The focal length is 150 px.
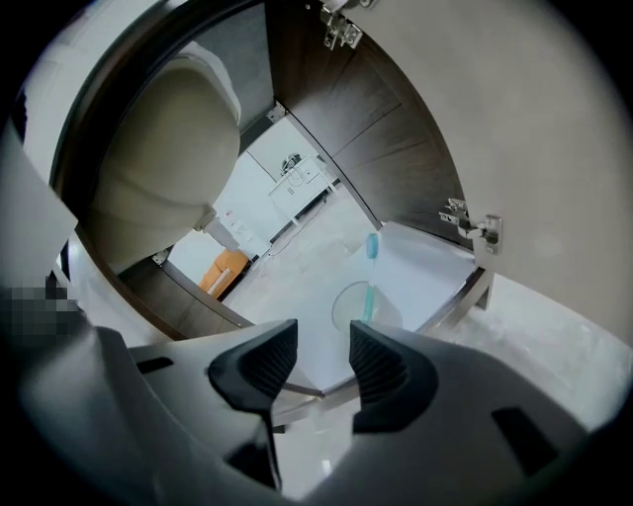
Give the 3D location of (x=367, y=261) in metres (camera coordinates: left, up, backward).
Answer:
(-0.124, -0.032, -0.387)

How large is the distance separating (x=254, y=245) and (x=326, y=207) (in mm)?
1685

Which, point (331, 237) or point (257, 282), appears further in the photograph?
point (257, 282)

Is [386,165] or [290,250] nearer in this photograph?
[386,165]

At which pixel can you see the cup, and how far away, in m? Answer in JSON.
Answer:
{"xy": [358, 301], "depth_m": 0.316}

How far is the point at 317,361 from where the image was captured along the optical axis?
0.27 m

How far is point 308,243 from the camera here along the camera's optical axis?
159.5cm

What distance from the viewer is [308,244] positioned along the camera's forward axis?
1.56 meters

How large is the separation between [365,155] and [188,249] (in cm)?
414.2

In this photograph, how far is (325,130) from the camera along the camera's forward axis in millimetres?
322

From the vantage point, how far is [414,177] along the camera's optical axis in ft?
0.71

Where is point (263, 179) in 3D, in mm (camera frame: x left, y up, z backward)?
(1179, 1443, -2795)

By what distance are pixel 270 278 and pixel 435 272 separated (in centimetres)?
163.3

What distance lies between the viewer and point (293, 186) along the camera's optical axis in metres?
2.46

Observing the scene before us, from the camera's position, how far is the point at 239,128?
1.223 feet

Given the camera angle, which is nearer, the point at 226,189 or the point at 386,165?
the point at 386,165

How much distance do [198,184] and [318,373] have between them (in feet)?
1.47

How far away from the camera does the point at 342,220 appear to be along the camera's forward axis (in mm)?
1385

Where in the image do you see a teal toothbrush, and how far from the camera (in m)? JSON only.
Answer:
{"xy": [371, 246], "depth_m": 0.403}
